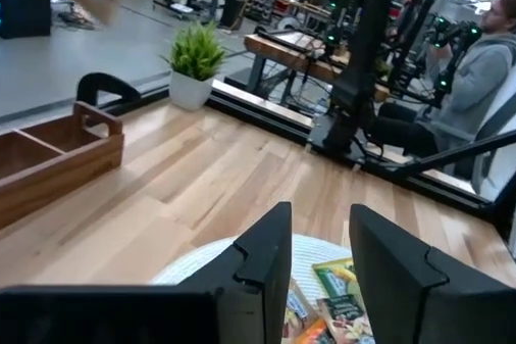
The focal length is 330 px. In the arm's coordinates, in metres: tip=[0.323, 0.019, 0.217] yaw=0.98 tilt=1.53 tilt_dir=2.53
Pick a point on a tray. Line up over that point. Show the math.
Tray: pixel (46, 148)
Going straight down, the gripper lands: below the picture
Offset right in the picture ≈ -0.245 m
Offset up in the picture ≈ 0.238 m
Picture right, in the arm's axes = (cos(yaw), sin(yaw)) = (cos(0.98), sin(0.98)) = (0.557, 0.830)
Picture up, in the arm's axes = (-sin(yaw), cos(yaw)) = (-0.830, 0.557)
Move = offset right × picture right + offset up × picture up = -0.245 × (0.557, 0.830) + 0.238 × (-0.830, 0.557) = (-0.334, -0.071) m
Target = tip + move = (0.323, 0.019) + (-0.334, -0.071) = (-0.011, -0.052) m
Length of the move = √((-0.334)² + (-0.071)²) = 0.341 m
Lined up before moving (within 0.02 m)? 0.341 ≥ 0.02, so no
